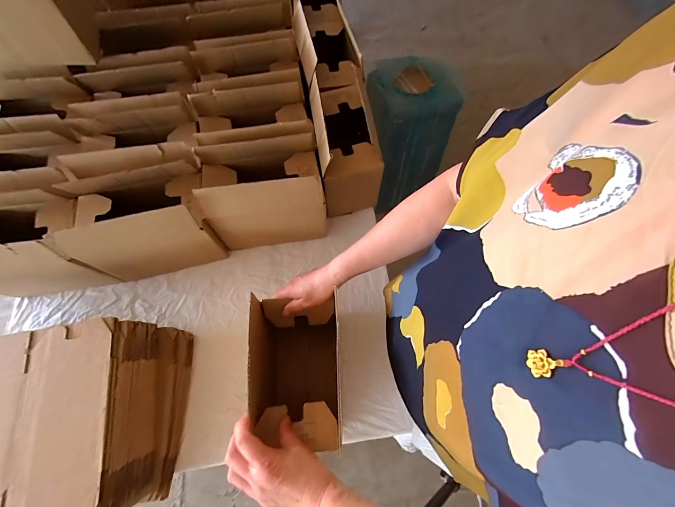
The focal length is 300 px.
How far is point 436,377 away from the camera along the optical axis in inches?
13.14

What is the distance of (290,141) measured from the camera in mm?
572

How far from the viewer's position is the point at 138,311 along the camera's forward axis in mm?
652

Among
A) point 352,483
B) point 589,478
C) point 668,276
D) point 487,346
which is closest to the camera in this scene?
point 668,276

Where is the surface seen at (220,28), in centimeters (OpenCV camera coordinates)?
(-29.4, -56.5, 74.9)

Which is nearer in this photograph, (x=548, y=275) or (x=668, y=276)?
(x=668, y=276)

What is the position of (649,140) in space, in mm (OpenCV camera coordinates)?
(169, -61, 161)

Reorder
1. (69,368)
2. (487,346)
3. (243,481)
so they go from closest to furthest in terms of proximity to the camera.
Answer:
1. (487,346)
2. (243,481)
3. (69,368)

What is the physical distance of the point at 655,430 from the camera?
141mm

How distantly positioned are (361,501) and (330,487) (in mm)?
38

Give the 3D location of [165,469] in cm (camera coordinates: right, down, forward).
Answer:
(-30.2, 37.9, 52.3)

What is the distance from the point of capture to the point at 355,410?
587 mm

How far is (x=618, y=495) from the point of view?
0.510 feet

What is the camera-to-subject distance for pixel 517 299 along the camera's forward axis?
0.21 m

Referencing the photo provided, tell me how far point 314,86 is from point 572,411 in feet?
2.17

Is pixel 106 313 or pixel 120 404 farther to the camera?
pixel 106 313

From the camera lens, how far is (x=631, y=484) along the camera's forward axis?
150mm

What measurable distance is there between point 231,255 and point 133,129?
328 mm

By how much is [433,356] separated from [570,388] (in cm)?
16.7

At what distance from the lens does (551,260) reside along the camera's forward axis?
0.636 feet

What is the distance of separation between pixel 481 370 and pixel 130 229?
56.8 cm

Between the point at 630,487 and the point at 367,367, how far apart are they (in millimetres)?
489

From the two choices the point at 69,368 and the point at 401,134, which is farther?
the point at 401,134
